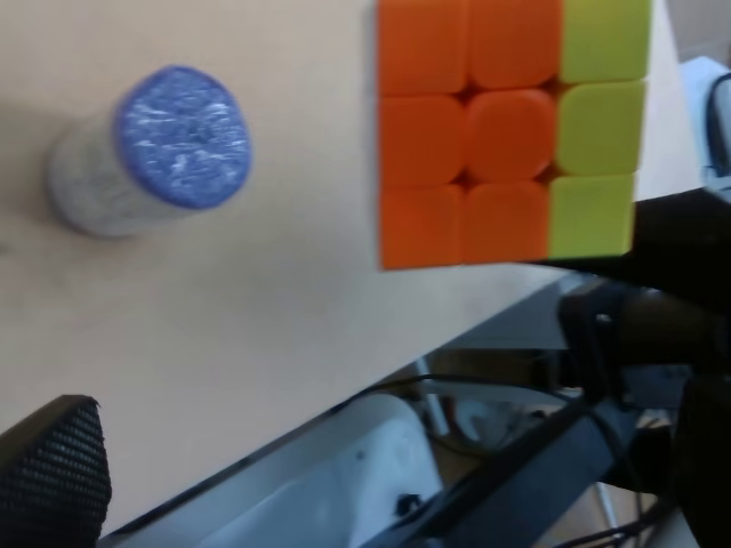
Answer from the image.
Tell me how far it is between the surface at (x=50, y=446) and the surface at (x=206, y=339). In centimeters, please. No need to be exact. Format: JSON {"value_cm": 34}
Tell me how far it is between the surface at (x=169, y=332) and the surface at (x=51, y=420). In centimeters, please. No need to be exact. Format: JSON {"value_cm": 32}
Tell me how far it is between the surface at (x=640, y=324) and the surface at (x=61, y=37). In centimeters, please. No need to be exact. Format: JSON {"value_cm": 46}
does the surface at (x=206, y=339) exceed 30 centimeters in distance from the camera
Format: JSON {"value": true}
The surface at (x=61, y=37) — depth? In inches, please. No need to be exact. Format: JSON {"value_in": 15}
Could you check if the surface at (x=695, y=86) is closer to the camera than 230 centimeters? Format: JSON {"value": true}
